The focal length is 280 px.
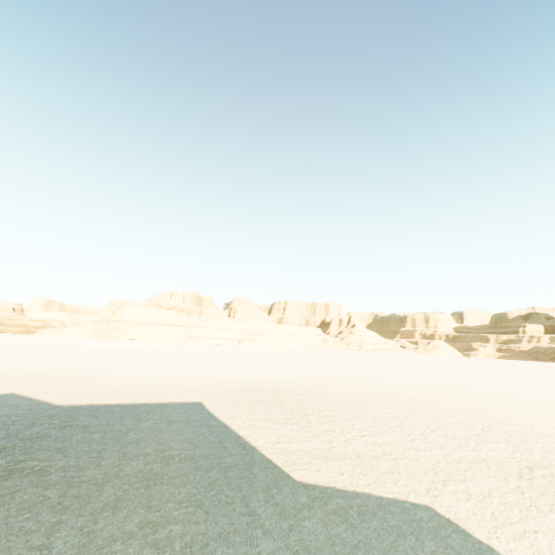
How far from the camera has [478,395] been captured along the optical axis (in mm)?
22422

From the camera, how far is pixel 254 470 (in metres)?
7.93

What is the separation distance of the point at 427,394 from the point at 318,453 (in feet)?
53.5

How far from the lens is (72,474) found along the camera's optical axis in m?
7.19

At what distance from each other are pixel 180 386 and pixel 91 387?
542cm

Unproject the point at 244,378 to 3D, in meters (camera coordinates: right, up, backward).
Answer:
(-2.87, -8.93, -24.52)

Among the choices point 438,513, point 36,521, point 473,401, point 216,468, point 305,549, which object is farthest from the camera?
point 473,401

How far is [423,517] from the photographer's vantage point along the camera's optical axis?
6.20 m

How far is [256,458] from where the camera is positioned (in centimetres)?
872

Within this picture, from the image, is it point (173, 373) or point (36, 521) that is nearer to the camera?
point (36, 521)

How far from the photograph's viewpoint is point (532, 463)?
945 cm

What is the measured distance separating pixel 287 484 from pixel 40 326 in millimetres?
95242

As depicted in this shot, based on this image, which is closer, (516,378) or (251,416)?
(251,416)

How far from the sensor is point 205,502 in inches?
249

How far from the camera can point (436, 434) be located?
39.1ft

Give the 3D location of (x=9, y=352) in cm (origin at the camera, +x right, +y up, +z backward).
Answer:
(-3430, -959, -3547)

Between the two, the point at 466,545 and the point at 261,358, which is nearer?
the point at 466,545

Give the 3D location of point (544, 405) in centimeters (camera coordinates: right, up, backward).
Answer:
(1883, -903, -1959)

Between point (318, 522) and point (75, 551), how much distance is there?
448 cm

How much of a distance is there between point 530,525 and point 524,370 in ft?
200

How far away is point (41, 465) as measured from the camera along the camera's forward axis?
7.59m

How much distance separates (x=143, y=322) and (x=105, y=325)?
9.25m

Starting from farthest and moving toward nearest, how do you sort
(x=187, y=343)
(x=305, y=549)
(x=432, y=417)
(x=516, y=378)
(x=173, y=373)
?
(x=187, y=343) → (x=516, y=378) → (x=173, y=373) → (x=432, y=417) → (x=305, y=549)
